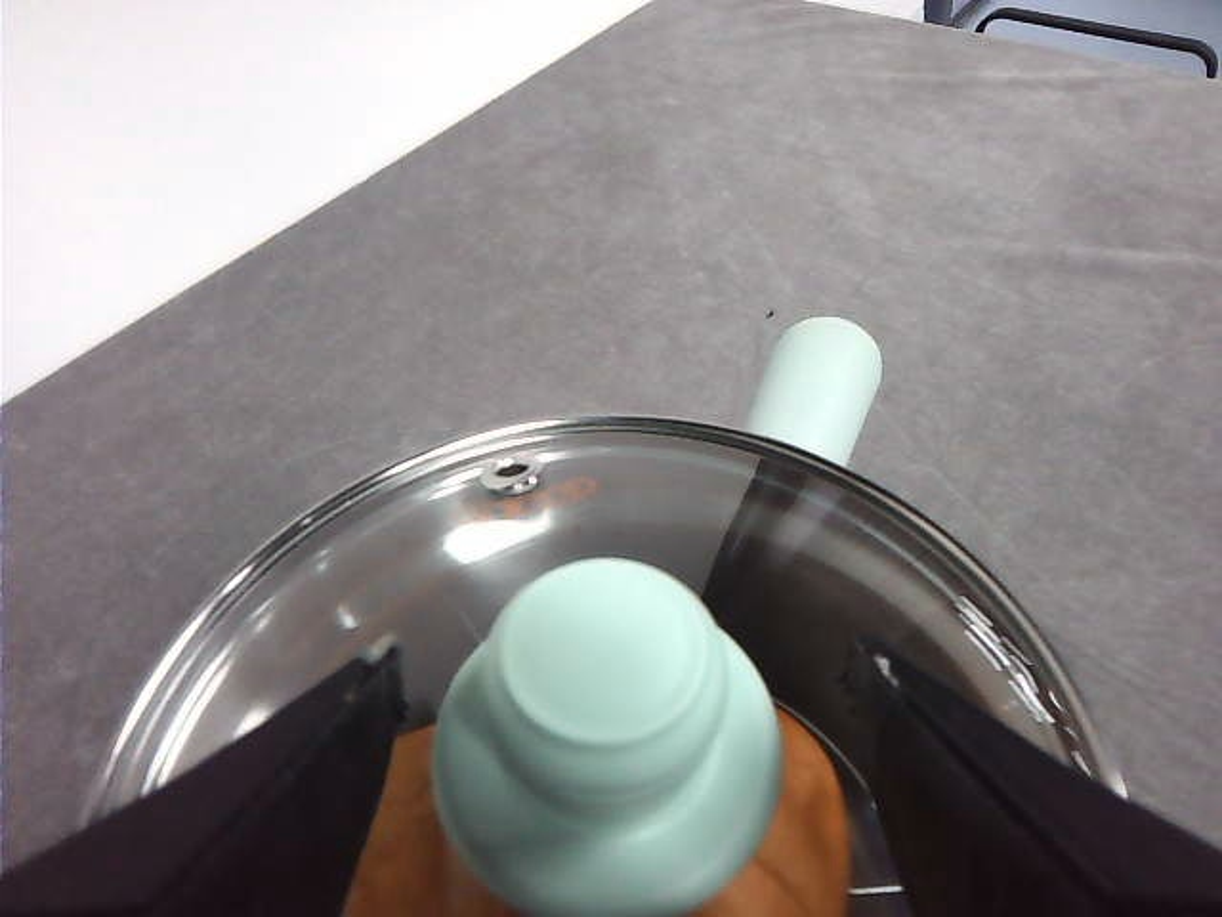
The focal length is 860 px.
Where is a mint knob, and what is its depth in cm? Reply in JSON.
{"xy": [610, 736], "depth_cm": 10.4}
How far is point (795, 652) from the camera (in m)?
0.18
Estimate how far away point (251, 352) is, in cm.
44.4
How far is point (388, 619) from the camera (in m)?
0.18
